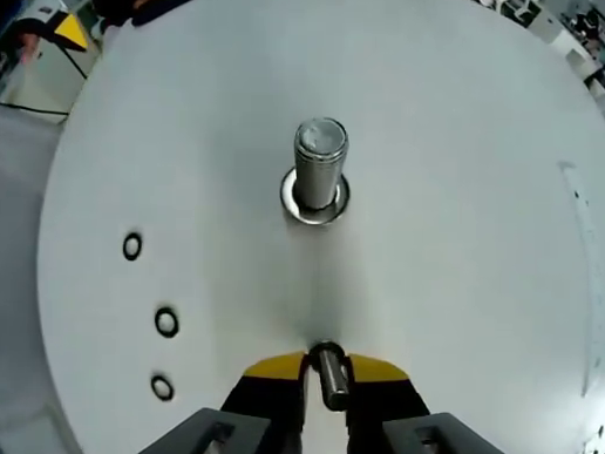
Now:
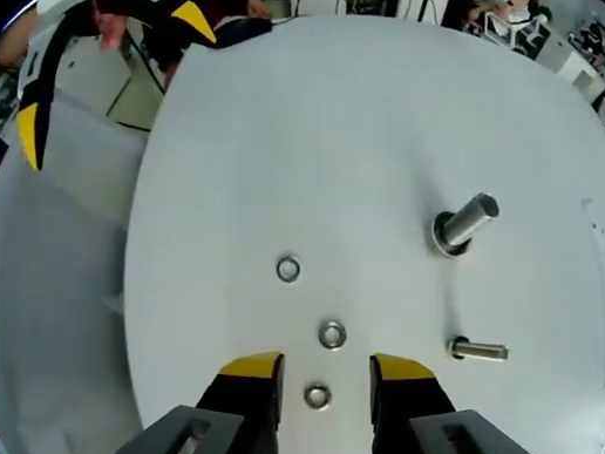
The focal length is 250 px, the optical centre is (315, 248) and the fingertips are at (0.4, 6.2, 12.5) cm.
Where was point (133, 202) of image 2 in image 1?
[45, 196]
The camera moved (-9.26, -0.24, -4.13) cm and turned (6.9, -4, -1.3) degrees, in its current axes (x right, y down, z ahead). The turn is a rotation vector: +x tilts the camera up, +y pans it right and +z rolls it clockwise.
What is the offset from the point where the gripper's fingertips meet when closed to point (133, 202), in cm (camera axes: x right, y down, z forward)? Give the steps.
Same point in image 1: (45, 196)
Lens distortion: too large to triangulate
Depth ≈ 20.1 cm
Right of the camera ≈ -18.6 cm
Down from the camera ≈ -4.7 cm
From the fingertips = (right, down, depth) - fingertips = (-18.6, -4.7, 20.1) - (0.4, 6.2, 12.5) = (-19.0, -10.9, 7.6) cm
If I closed now, would that point be between the fingertips? no
